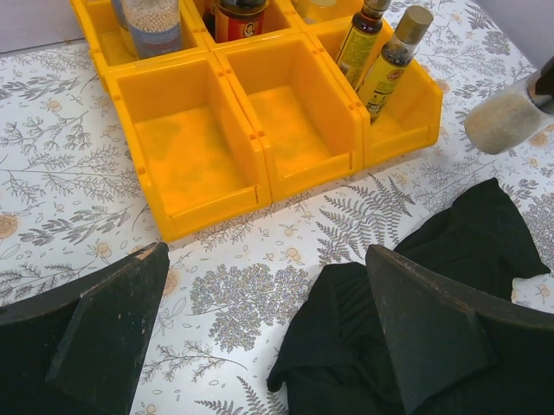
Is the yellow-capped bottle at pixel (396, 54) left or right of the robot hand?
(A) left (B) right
B
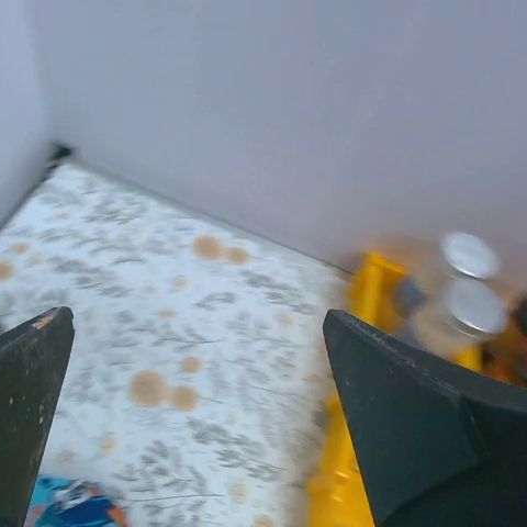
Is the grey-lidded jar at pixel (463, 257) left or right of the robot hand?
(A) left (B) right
B
